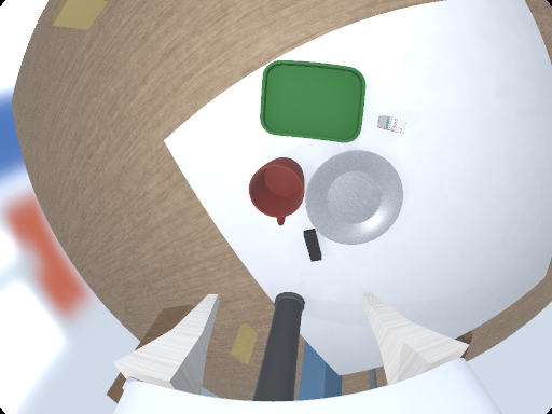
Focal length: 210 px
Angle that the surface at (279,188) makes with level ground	1 deg
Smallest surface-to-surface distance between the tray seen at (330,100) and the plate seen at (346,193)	15 mm
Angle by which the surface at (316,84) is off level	0 deg
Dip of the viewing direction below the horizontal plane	64 deg
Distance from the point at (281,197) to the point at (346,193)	137 mm
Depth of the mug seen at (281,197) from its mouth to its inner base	88 mm
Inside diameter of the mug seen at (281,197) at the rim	88 mm
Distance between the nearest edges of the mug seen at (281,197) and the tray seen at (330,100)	43 mm
